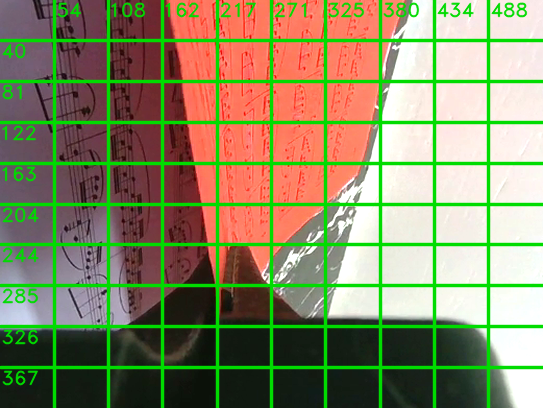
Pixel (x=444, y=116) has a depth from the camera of 0.370m.
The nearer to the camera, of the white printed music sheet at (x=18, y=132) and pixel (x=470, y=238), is the white printed music sheet at (x=18, y=132).
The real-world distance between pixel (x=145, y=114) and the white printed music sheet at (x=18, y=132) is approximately 0.045m.
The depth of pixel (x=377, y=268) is 0.480m.
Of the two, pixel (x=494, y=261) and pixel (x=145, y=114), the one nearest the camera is pixel (x=145, y=114).
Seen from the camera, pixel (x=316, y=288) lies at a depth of 0.436m.
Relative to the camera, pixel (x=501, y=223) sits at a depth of 0.387m.
